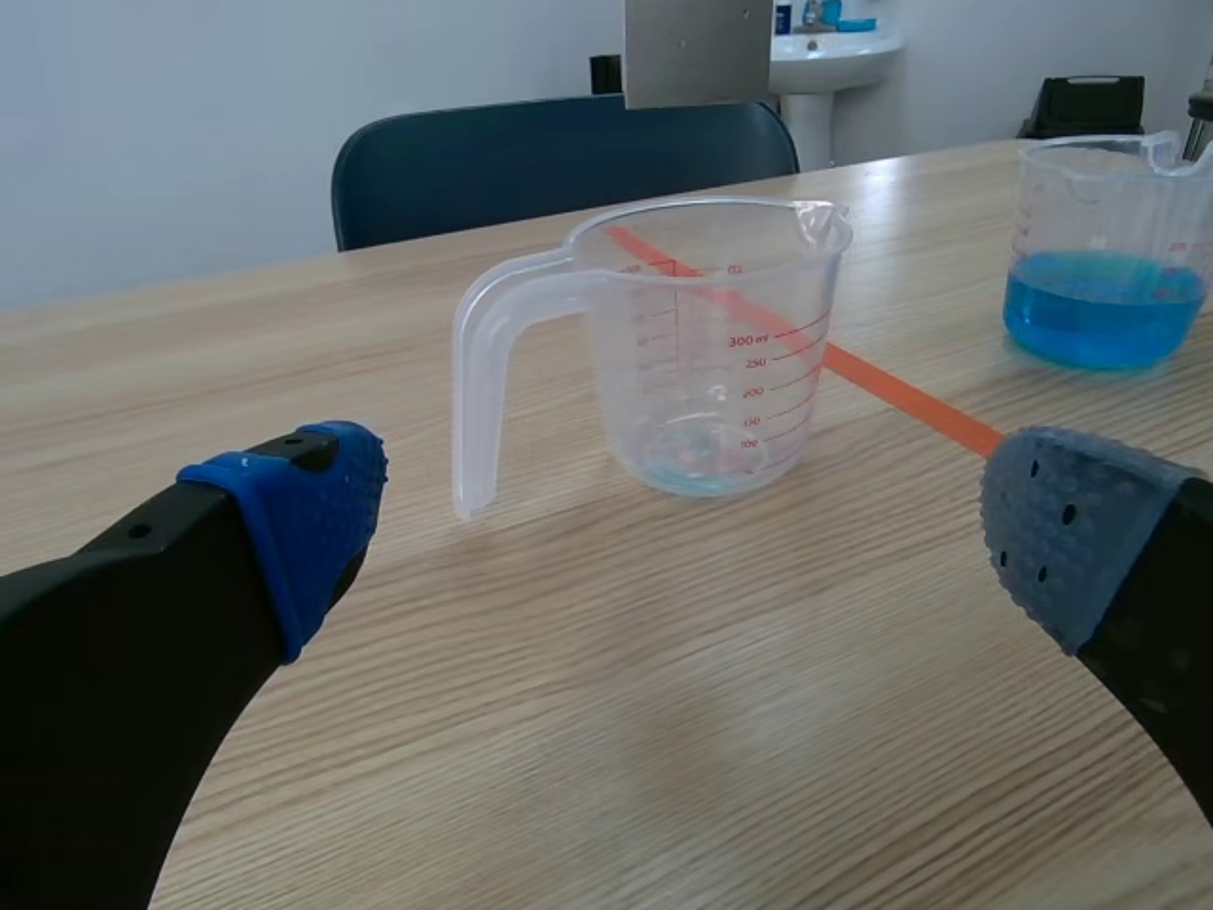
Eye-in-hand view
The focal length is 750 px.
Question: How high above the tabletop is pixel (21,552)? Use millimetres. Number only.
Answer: 0

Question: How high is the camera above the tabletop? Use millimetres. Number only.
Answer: 158

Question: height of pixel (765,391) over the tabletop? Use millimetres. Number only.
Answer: 45

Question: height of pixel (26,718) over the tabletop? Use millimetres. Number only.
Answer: 113

